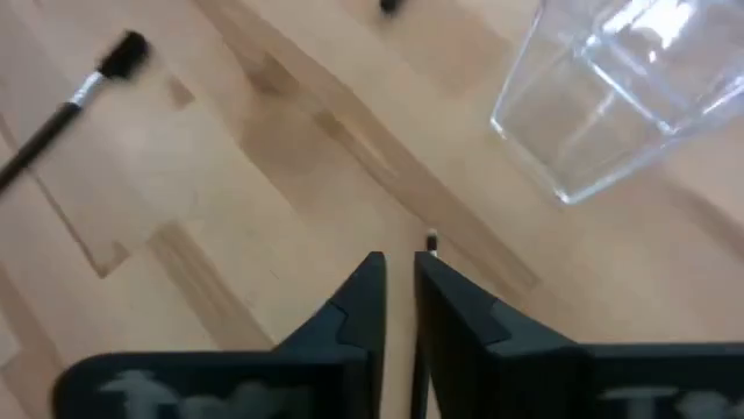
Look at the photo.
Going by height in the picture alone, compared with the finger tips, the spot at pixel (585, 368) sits lower.
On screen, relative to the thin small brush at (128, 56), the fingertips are lower.
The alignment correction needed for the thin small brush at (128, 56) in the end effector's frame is 13.9 centimetres to the left and 6.0 centimetres up.
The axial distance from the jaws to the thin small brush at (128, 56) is 11.8 centimetres.
